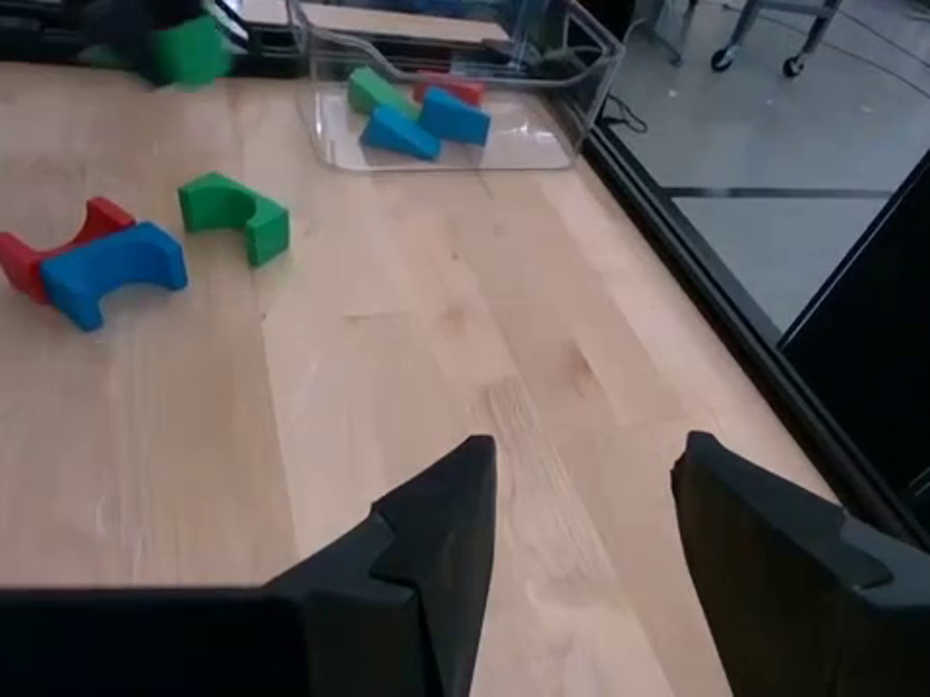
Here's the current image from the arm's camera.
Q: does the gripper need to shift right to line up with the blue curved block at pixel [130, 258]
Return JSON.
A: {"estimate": false}
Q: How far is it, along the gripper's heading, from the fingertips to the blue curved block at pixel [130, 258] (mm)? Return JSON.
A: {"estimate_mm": 242}
